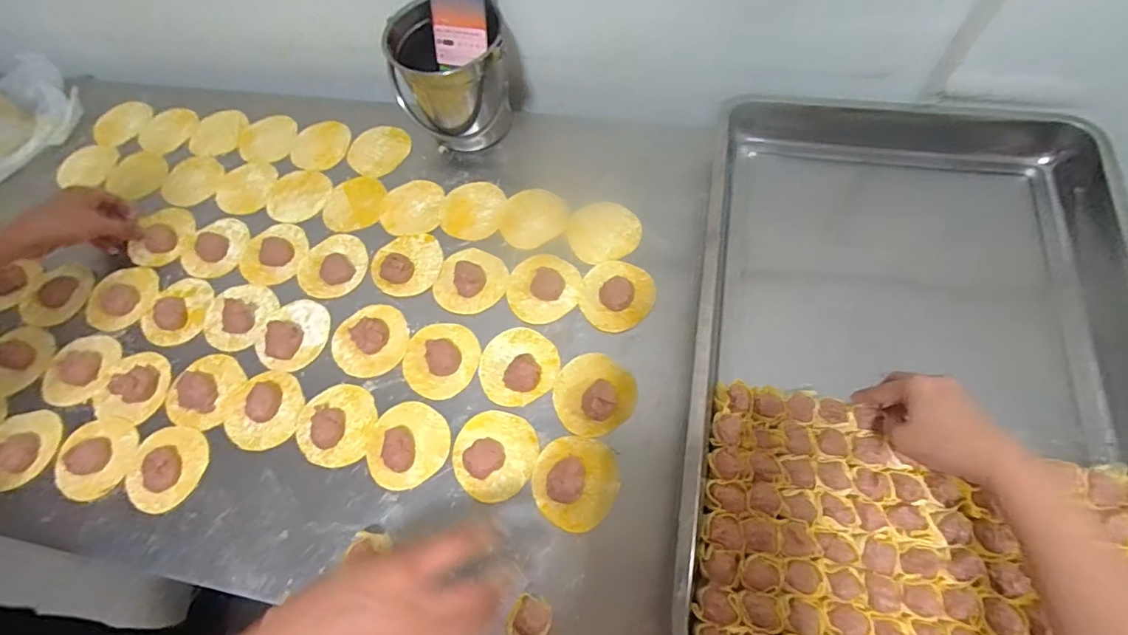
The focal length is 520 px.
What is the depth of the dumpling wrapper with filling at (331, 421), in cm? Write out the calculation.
Edges: (338, 384), (338, 468)
Real size: about 8.4 cm
Size in pixels = 468 - 384 = 84 px
Distance from the camera = focal length * real size / size in pixels = 520 * 8.4 / 84 = 52.0 cm
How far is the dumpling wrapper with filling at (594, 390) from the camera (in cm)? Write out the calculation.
Edges: (552, 395), (637, 395)
Real size: about 8.5 cm
Size in pixels = 637 - 552 = 85 px
Distance from the camera = focal length * real size / size in pixels = 520 * 8.5 / 85 = 52.0 cm
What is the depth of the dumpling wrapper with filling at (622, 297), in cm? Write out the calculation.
Edges: (578, 297), (656, 297)
Real size: about 8.4 cm
Size in pixels = 656 - 578 = 78 px
Distance from the camera = focal length * real size / size in pixels = 520 * 8.4 / 78 = 56.0 cm
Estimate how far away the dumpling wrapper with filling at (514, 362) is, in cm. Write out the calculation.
Edges: (478, 367), (560, 367)
Real size: about 8.4 cm
Size in pixels = 560 - 478 = 82 px
Distance from the camera = focal length * real size / size in pixels = 520 * 8.4 / 82 = 53.3 cm
